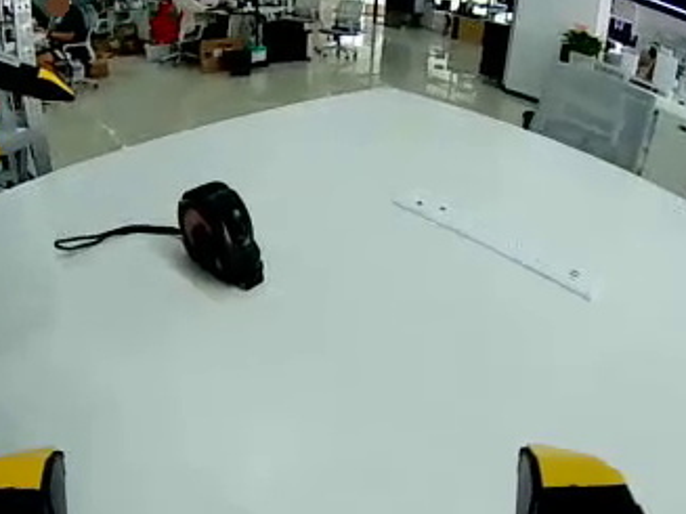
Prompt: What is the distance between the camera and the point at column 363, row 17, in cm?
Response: I'd estimate 546.2 cm.

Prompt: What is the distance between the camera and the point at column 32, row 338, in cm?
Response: I'd estimate 32.8 cm.

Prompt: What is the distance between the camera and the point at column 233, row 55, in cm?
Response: I'd estimate 435.2 cm.

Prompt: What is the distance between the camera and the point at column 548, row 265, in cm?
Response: I'd estimate 50.9 cm.

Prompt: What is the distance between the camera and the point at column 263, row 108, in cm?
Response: I'd estimate 335.2 cm.

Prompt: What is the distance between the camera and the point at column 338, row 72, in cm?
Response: I'd estimate 459.4 cm.

